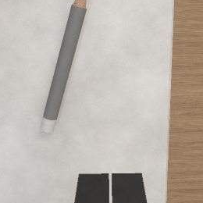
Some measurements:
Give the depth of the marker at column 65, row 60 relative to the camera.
roughly 22.2 cm

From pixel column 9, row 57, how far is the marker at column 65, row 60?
roughly 4.7 cm

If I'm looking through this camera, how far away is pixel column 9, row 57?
roughly 23.3 cm

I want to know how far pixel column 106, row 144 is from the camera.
roughly 26.1 cm

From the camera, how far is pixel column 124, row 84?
roughly 24.2 cm

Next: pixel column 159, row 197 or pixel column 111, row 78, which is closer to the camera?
pixel column 111, row 78

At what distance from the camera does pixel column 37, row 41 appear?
roughly 22.9 cm

